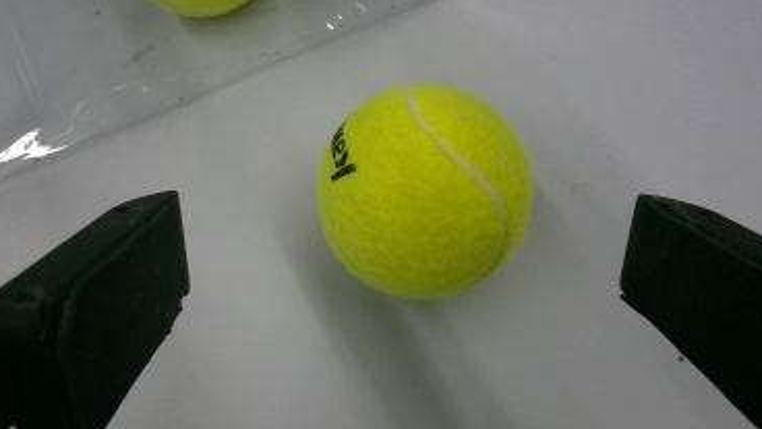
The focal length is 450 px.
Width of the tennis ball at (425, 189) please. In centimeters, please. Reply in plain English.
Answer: Maybe 6.0 cm.
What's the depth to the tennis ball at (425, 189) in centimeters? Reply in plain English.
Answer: Roughly 11.2 cm.
